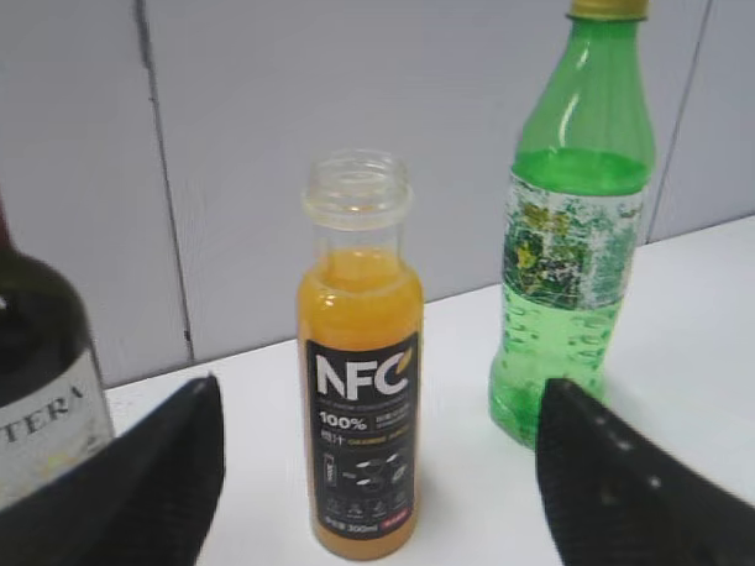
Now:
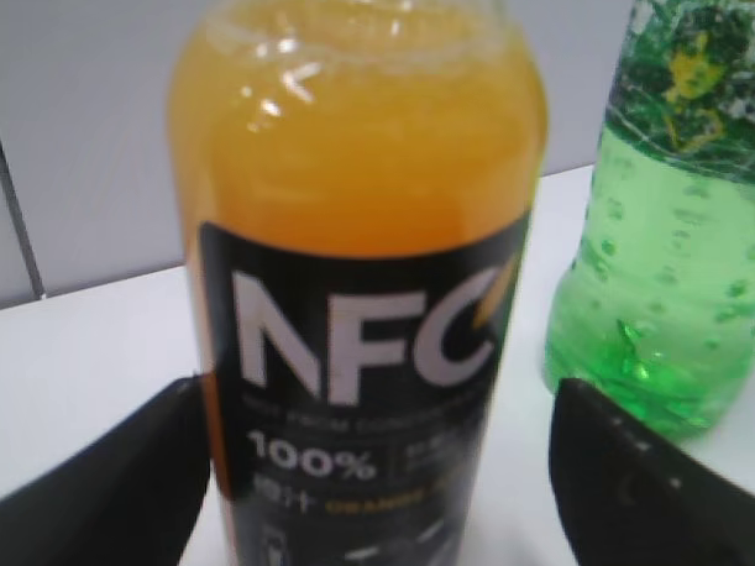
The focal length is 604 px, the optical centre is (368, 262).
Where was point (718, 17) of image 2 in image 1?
[530, 235]
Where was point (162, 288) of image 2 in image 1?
[264, 358]
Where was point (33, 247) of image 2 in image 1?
[193, 335]
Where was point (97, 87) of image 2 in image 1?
[234, 246]
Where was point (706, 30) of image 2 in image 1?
[526, 239]
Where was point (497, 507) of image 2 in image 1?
[449, 479]
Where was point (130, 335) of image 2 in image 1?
[247, 386]
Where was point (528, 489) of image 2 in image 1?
[468, 471]
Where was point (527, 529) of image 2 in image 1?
[463, 490]
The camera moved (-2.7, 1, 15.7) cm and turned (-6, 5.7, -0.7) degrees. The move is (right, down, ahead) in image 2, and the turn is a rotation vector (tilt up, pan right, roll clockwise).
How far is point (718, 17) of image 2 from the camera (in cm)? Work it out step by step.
Match in image 1: (530, 235)
Lens distortion: small
Corrected for the turn = (530, 235) rotated by (6, -5.7, 0.7) degrees = (469, 174)
Parallax in x = 469 − 718 = -249 px
Pixels from centre = 469 − 368 = 101 px
Depth = (focal length × move right − pixels from centre × move ahead) ÷ parallax = (604 × (-2.7) − 101 × 15.7) ÷ (-249) = (-1630.8 − 1585.7) ÷ (-249) = -3216.5 ÷ (-249) = 12.9 cm
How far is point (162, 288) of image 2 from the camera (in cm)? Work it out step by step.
Match in image 1: (264, 358)
Lens distortion: small
Corrected for the turn = (264, 358) rotated by (6, -5.7, 0.7) degrees = (202, 294)
Parallax in x = 202 − 162 = 40 px
Pixels from centre = 202 − 368 = -166 px
Depth = (focal length × move right − pixels from centre × move ahead) ÷ parallax = (604 × (-2.7) − (-166) × 15.7) ÷ 40 = (-1630.8 − (-2606.2)) ÷ 40 = 975.4 ÷ 40 = 24.4 cm
